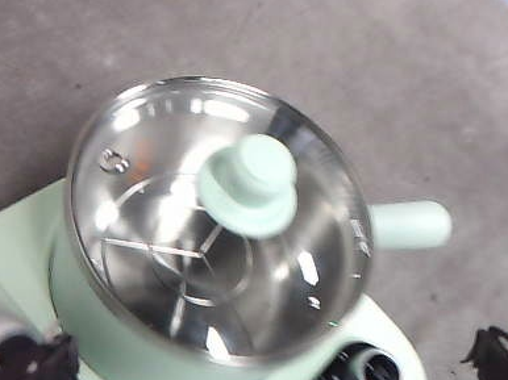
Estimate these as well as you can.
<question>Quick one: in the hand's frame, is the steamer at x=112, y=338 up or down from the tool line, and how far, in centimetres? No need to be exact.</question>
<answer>8 down</answer>
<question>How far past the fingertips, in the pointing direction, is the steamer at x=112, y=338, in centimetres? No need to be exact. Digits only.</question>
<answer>13</answer>
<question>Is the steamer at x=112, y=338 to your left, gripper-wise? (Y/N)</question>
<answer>Y</answer>
